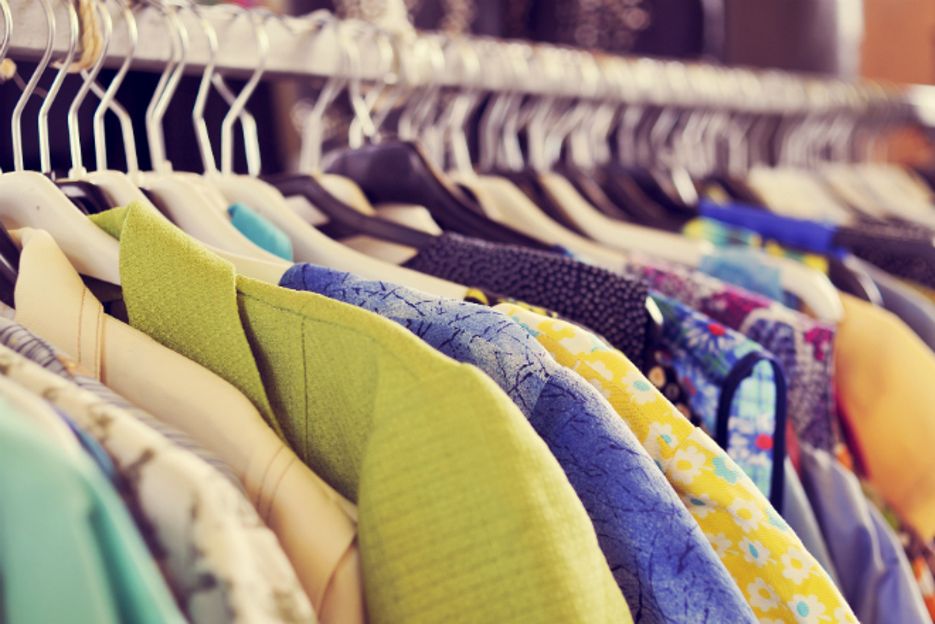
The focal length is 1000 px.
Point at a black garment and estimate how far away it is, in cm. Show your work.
Location: (544, 285)
Edge pixels: (425, 248), (646, 319)
Size in the image = √((646 − 425)² + (319 − 248)²) = 232 px
Actual size ≈ 16.7 cm
Depth = focal length × actual size ÷ size in the image = 1000 × 16.7 ÷ 232 = 72.0 cm
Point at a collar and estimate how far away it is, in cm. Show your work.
Location: (183, 292)
Edge pixels: (115, 210), (282, 437)
Size in the image = √((282 − 115)² + (437 − 210)²) = 282 px
Actual size ≈ 16.2 cm
Depth = focal length × actual size ÷ size in the image = 1000 × 16.2 ÷ 282 = 57.4 cm
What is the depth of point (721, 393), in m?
0.705
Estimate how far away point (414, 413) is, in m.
0.504
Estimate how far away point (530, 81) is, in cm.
97.5
